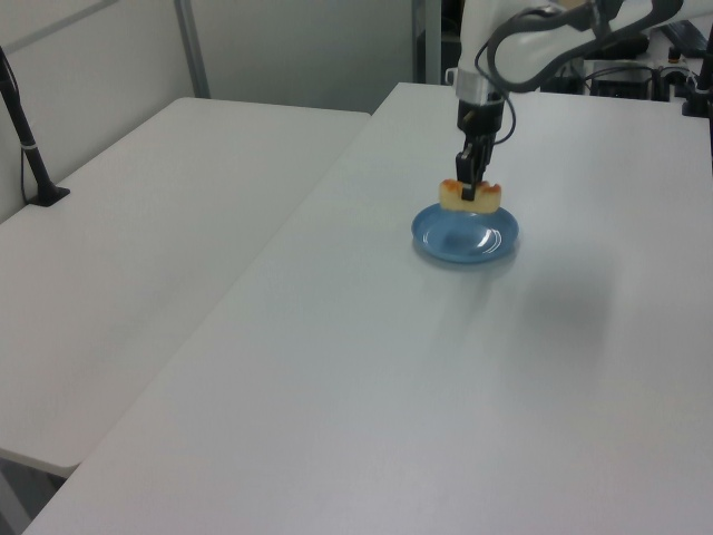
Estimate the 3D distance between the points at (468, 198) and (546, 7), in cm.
34.1
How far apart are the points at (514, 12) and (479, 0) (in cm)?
5.5
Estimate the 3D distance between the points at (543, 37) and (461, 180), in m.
0.304
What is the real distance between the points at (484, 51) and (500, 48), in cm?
10.5
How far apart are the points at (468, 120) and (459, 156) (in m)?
0.059
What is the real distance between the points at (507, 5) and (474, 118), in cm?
18.1
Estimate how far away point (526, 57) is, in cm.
92.6
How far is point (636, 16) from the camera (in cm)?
86.2
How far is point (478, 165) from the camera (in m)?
1.159
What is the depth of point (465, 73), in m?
1.074
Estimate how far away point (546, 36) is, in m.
0.911
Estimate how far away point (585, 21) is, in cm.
88.6
